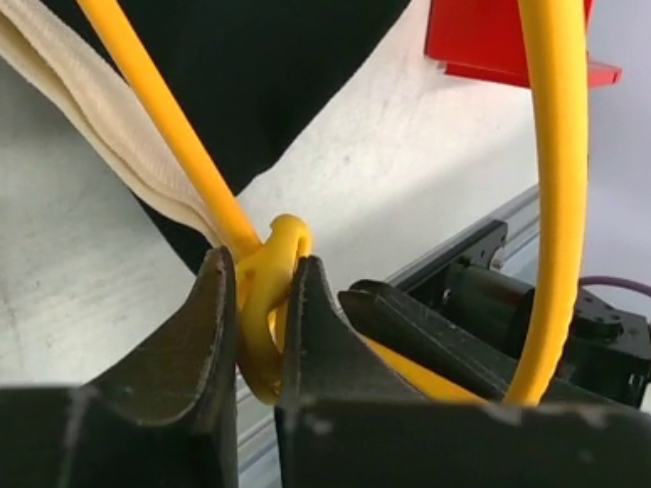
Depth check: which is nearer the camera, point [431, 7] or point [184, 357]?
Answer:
The closer one is point [184, 357].
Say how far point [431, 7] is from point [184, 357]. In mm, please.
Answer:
About 322 millimetres, straight-line.
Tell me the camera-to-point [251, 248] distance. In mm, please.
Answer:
Roughly 145 millimetres.
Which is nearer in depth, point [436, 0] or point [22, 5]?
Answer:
Point [22, 5], it seems.
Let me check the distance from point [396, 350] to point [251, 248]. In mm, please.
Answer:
54 millimetres
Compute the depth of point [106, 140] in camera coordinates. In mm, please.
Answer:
Approximately 159 millimetres.
